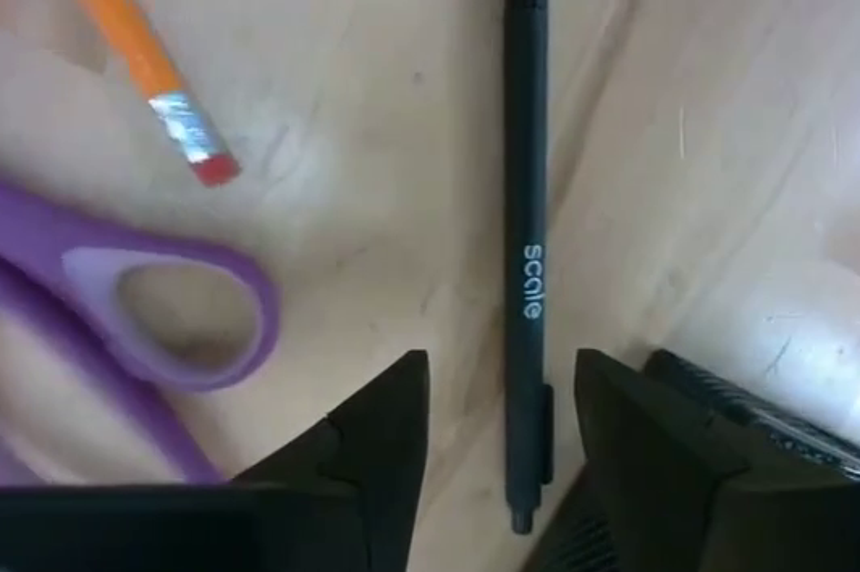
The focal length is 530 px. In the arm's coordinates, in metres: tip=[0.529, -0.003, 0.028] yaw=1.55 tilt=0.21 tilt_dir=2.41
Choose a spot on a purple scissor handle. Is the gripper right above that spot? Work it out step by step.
Purple scissor handle: pixel (102, 330)
Going straight down, the gripper lands at: (487, 341)
Gap right in the picture ≈ -0.088 m
Gap up in the picture ≈ 0.008 m
Picture right, in the arm's axes = (cos(yaw), sin(yaw)) = (cos(1.55), sin(1.55)) = (0.021, 1.000)
Picture up, in the arm's axes = (-sin(yaw), cos(yaw)) = (-1.000, 0.021)
Move = gap right × picture right + gap up × picture up = -0.088 × (0.021, 1.000) + 0.008 × (-1.000, 0.021) = (-0.010, -0.088) m
New position = tip + move = (0.529, -0.003) + (-0.010, -0.088) = (0.519, -0.091) m
Length of the move = √((-0.010)² + (-0.088)²) = 0.089 m
Lined up (within 0.02 m)? 0.089 ≥ 0.02, so no
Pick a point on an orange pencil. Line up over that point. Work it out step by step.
Orange pencil: pixel (160, 86)
Going straight down, the gripper lands at: (487, 341)
Gap right in the picture ≈ -0.071 m
Gap up in the picture ≈ 0.060 m
Picture right, in the arm's axes = (cos(yaw), sin(yaw)) = (cos(1.55), sin(1.55)) = (0.021, 1.000)
Picture up, in the arm's axes = (-sin(yaw), cos(yaw)) = (-1.000, 0.021)
Move = gap right × picture right + gap up × picture up = -0.071 × (0.021, 1.000) + 0.060 × (-1.000, 0.021) = (-0.061, -0.070) m
New position = tip + move = (0.529, -0.003) + (-0.061, -0.070) = (0.468, -0.073) m
Length of the move = √((-0.061)² + (-0.070)²) = 0.093 m
Lined up before moving (within 0.02 m)? 0.093 ≥ 0.02, so no
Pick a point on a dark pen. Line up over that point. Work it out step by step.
Dark pen: pixel (526, 265)
Going straight down, the gripper lands at: (487, 341)
Gap right in the picture ≈ 0.008 m
Gap up in the picture ≈ 0.021 m
Picture right, in the arm's axes = (cos(yaw), sin(yaw)) = (cos(1.55), sin(1.55)) = (0.021, 1.000)
Picture up, in the arm's axes = (-sin(yaw), cos(yaw)) = (-1.000, 0.021)
Move = gap right × picture right + gap up × picture up = 0.008 × (0.021, 1.000) + 0.021 × (-1.000, 0.021) = (-0.021, 0.008) m
New position = tip + move = (0.529, -0.003) + (-0.021, 0.008) = (0.508, 0.005) m
Length of the move = √((-0.021)² + 0.008²) = 0.022 m
Lined up before moving (within 0.02 m)? 0.022 ≥ 0.02, so no
